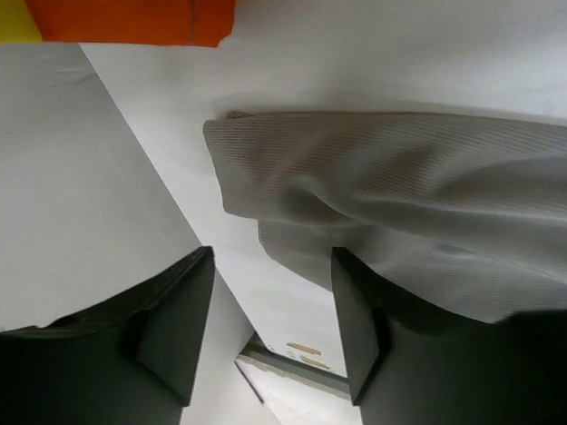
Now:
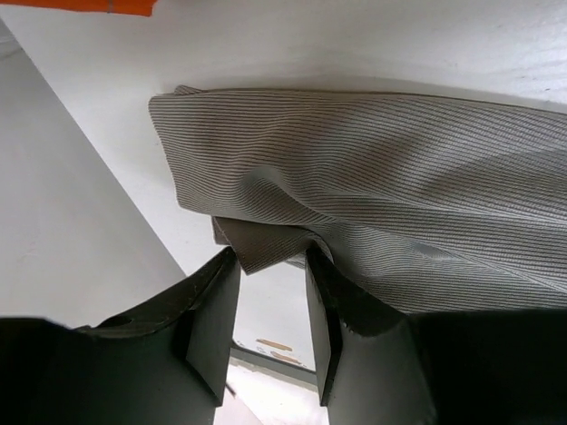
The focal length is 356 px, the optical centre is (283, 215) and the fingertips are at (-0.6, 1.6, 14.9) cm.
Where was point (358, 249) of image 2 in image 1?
[383, 249]
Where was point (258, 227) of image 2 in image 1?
[294, 229]
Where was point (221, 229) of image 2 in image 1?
[263, 231]
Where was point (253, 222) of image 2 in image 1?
[290, 224]
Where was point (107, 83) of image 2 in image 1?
[169, 106]
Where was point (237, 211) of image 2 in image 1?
[276, 215]
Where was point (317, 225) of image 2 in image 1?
[347, 225]
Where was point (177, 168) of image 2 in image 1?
[224, 180]
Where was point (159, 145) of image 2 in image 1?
[209, 160]
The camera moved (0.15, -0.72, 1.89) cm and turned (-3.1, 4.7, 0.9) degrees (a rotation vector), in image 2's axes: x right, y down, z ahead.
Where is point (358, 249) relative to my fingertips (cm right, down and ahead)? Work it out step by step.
In image 1: (383, 249)
Lens distortion: small
Without the rotation = (383, 249) rotated by (3.1, -4.7, -0.9) degrees = (352, 228)
Disparity in y = 228 - 249 = -21 px
Pixels from centre = 228 - 215 = 13 px
Depth = (focal length * move down - pixels from centre * move ahead) / disparity = (356 * (-0.72) - 13 * 1.89) / (-21) = (-256.32 - 24.57) / (-21) = -280.89 / (-21) = 13.4 cm
Right of the camera = (x - centre x) * depth / focal length = (358 - 283) * 13.4 / 356 = 2.8 cm
Down from the camera = (y - centre y) * depth / focal length = (249 - 215) * 13.4 / 356 = 1.3 cm
Offset = (right, down, depth) - fingertips = (2.8, 1.3, 13.4) - (-0.6, 1.6, 14.9) = (3.4, -0.3, -1.5) cm
Is that point where the fingertips would close? maybe
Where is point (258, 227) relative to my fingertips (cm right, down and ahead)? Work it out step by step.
In image 1: (294, 229)
Lens distortion: small
Without the rotation = (294, 229) rotated by (3.1, -4.7, -0.9) degrees = (265, 210)
Disparity in y = 210 - 227 = -17 px
Pixels from centre = 210 - 215 = -5 px
Depth = (focal length * move down - pixels from centre * move ahead) / disparity = (356 * (-0.72) - (-5) * 1.89) / (-17) = (-256.32 - (-9.45)) / (-17) = -246.87 / (-17) = 14.5 cm
Right of the camera = (x - centre x) * depth / focal length = (258 - 283) * 14.5 / 356 = -1.0 cm
Down from the camera = (y - centre y) * depth / focal length = (227 - 215) * 14.5 / 356 = 0.5 cm
Offset = (right, down, depth) - fingertips = (-1.0, 0.5, 14.5) - (-0.6, 1.6, 14.9) = (-0.4, -1.1, -0.4) cm
Is that point where the fingertips would close? maybe
